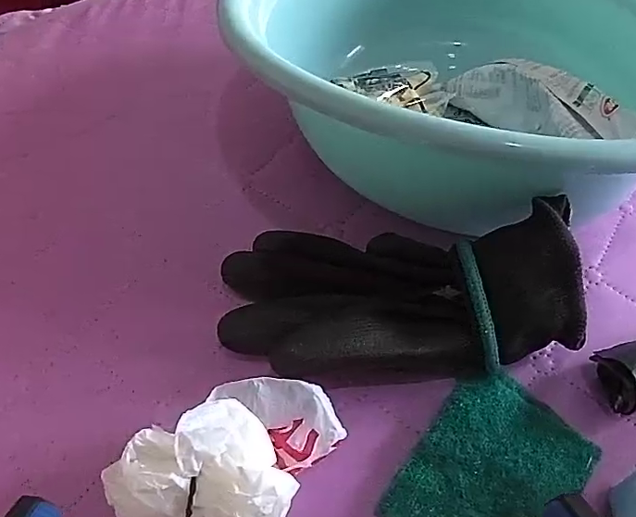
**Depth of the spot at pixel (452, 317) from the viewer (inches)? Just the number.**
8.5

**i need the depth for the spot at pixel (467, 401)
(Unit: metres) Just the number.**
0.216

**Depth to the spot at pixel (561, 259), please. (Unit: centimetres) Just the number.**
20.5

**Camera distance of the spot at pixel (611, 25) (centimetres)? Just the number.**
31.6

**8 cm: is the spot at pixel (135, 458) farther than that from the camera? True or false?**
True.

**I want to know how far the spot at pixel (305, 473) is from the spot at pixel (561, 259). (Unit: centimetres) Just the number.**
13.0

